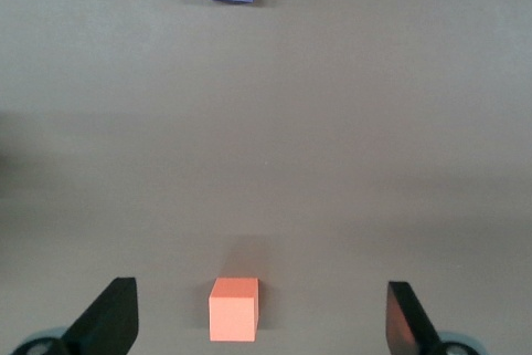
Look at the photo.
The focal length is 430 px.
With respect to the orange block seen at <233, 302>, the fingertips show up on the right side of the frame.
Gripper direction (vertical, image) to get closer to the orange block seen at <233, 302>: down.
